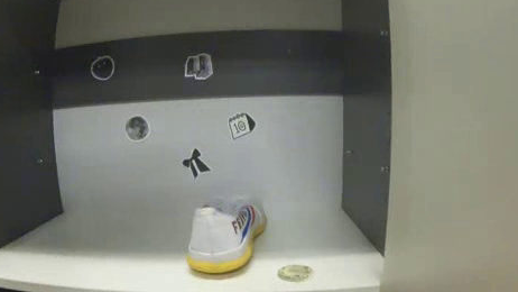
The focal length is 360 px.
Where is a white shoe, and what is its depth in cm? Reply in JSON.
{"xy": [228, 221], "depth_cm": 35.2}
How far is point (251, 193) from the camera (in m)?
0.576
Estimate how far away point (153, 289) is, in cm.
29.4
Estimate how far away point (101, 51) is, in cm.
49.0
